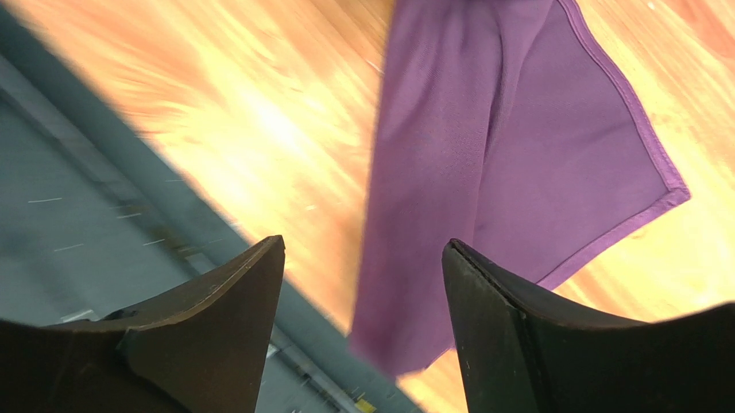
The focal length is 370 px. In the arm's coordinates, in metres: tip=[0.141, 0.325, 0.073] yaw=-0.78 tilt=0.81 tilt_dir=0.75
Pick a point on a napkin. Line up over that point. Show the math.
Napkin: pixel (517, 146)
Going straight down, the gripper lands at: (358, 227)
Offset right in the image: about 0.089 m
Offset up in the image: about 0.045 m
Image right, in the arm's axes = (cos(yaw), sin(yaw)) = (cos(-0.78), sin(-0.78)) = (0.711, -0.703)
Image up, in the arm's axes = (-sin(yaw), cos(yaw)) = (0.703, 0.711)
Move = offset right * image right + offset up * image up = 0.089 * (0.711, -0.703) + 0.045 * (0.703, 0.711) = (0.095, -0.031) m
New position = tip + move = (0.141, 0.325) + (0.095, -0.031) = (0.236, 0.294) m
Distance to move = sqrt(0.095^2 + (-0.031)^2) = 0.100 m
Lined up to begin with (within 0.02 m)? 0.100 >= 0.02, so no
